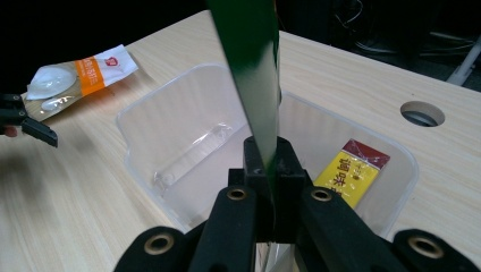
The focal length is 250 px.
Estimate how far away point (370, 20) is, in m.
1.517
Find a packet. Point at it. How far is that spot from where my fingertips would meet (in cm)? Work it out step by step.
Where the fingertips would meet: pixel (259, 150), depth ~ 11.2 cm
Packet: pixel (347, 176), depth ~ 12.9 cm
Ahead = object depth - fingertip depth = 12.9 - 11.2 = 1.7 cm
Right of the fingertips ~ 4.8 cm
Down from the fingertips ~ 1.5 cm
Straight-line distance = sqrt(ahead**2 + right**2 + down**2) = sqrt(1.7**2 + 4.8**2 + 1.5**2) = 5.3 cm
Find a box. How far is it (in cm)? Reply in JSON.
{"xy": [184, 127], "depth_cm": 30.5}
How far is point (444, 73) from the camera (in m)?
1.400
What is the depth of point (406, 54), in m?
1.347
